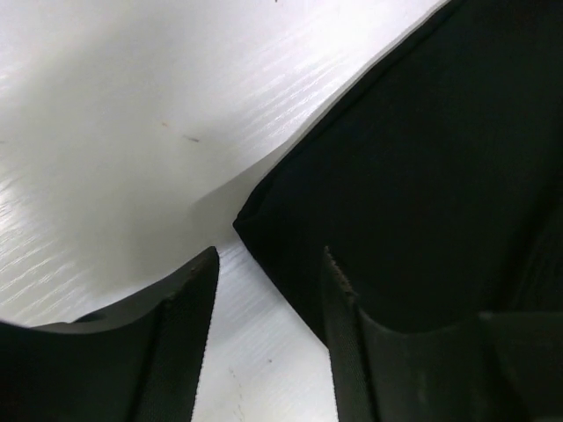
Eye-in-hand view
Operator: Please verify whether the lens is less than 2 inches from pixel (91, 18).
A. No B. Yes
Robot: A.
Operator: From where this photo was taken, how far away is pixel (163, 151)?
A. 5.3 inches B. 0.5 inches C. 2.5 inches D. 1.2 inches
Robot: A.
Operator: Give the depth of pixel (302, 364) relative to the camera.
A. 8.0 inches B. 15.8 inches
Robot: A.
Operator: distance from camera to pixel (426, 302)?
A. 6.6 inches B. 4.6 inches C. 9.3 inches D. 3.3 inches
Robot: C.
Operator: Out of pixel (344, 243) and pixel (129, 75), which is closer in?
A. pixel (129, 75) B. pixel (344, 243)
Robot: A.
